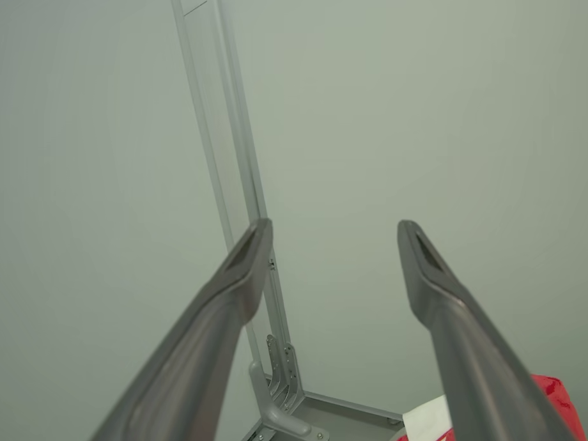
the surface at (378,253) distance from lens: 0.72 metres
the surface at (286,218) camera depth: 0.85 metres
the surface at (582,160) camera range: 0.47 metres
